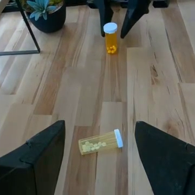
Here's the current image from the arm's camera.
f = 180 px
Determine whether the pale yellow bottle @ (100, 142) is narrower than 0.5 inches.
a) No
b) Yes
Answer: a)
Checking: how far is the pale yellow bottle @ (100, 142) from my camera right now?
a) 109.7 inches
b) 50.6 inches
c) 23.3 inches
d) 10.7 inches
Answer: d)
